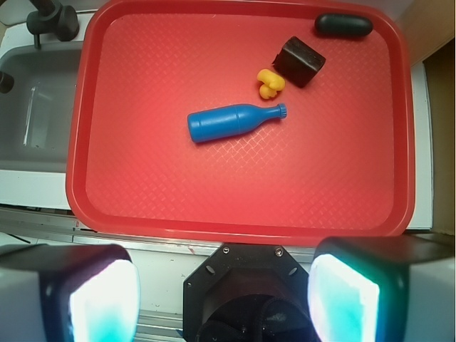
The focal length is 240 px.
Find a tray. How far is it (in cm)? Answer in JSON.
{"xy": [235, 192], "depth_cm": 30.6}
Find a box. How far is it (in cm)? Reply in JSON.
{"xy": [301, 61], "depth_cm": 28.3}
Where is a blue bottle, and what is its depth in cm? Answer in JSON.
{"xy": [234, 121], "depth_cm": 28.7}
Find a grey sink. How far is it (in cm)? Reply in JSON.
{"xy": [35, 121], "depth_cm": 34.9}
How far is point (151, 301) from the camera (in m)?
0.306
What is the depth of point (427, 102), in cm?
31.5
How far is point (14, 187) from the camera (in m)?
0.338
